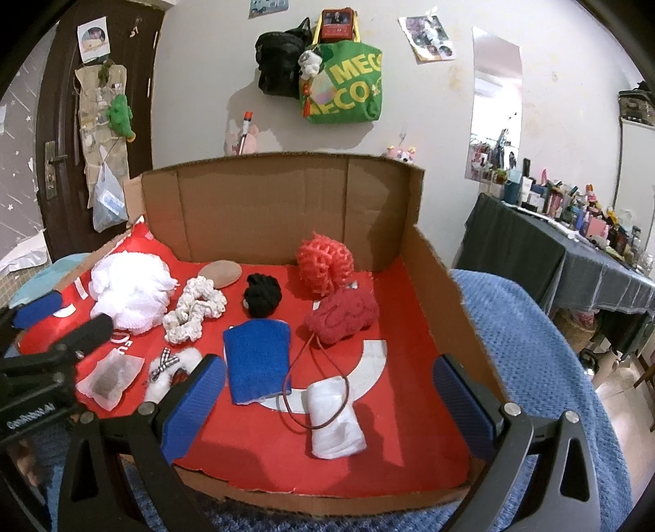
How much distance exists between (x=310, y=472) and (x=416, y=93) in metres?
1.26

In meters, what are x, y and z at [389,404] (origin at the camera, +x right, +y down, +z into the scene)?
(0.042, 0.083, 0.155)

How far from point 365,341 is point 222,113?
1.30 m

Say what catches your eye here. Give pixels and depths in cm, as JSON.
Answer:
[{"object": "red knit", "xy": [342, 315], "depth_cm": 19.8}, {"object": "box", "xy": [286, 204], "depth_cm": 27.1}]

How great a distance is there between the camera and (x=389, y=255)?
29.4cm

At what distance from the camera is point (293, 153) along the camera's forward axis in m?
0.24

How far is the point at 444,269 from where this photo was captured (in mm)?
163

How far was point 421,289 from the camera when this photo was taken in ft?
0.69

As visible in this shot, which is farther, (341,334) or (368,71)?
(368,71)

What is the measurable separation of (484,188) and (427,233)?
0.39 metres

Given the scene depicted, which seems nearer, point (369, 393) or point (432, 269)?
point (369, 393)

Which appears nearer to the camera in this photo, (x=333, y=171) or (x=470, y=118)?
(x=333, y=171)

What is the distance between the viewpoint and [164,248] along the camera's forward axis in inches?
11.75

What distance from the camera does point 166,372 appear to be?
0.14 meters

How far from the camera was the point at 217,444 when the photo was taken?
0.12 metres

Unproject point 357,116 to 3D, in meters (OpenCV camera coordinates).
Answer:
(0.117, -0.676, 0.846)

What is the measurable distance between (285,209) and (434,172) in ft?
3.36

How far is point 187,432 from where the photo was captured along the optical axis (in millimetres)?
67
